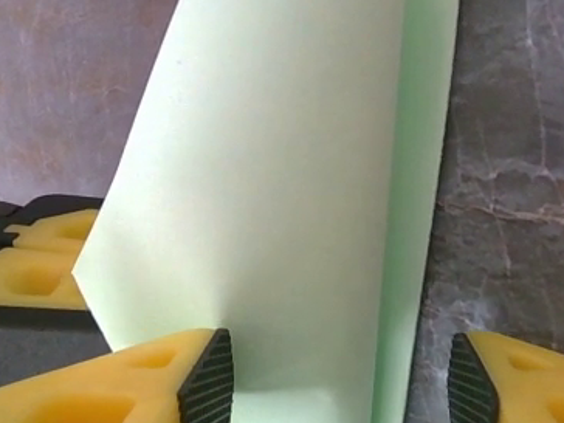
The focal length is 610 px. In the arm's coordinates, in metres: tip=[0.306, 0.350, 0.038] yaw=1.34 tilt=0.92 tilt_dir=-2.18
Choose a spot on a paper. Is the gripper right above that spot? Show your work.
Paper: pixel (248, 222)
Spot straight below the gripper: (399, 331)
Offset right in the image ≈ -0.015 m
Offset up in the image ≈ 0.019 m
Image right, in the arm's axes = (cos(yaw), sin(yaw)) = (cos(1.34), sin(1.34)) = (0.229, 0.973)
Image up, in the arm's axes = (-sin(yaw), cos(yaw)) = (-0.973, 0.229)
Move = offset right × image right + offset up × image up = -0.015 × (0.229, 0.973) + 0.019 × (-0.973, 0.229) = (-0.022, -0.010) m
Goal = tip + move = (0.306, 0.350) + (-0.022, -0.010) = (0.284, 0.340) m
Distance to move = √((-0.022)² + (-0.010)²) = 0.024 m
Lined up (within 0.02 m)? 0.024 ≥ 0.02, so no
